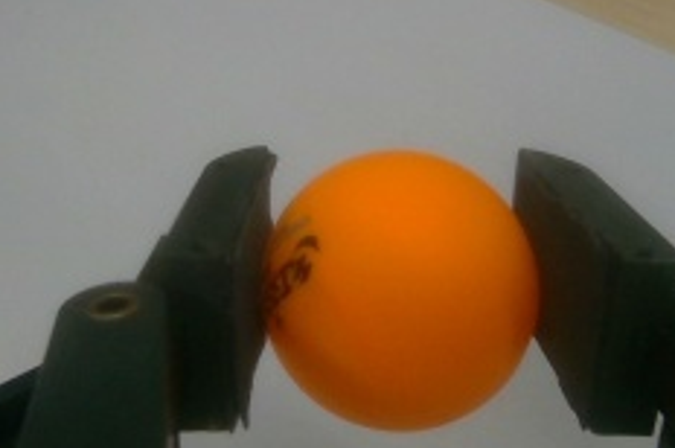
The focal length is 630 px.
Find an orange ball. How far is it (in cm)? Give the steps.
Position in the image: (400, 292)
Endpoints: (400, 152), (400, 429)
Span in the image = 429 - 152 = 277 px
Actual span ≈ 3.5 cm
Depth = focal length * actual span / span in the image = 630 * 3.5 / 277 = 8.0 cm
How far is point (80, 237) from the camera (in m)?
0.22
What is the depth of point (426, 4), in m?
0.31
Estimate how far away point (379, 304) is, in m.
0.07
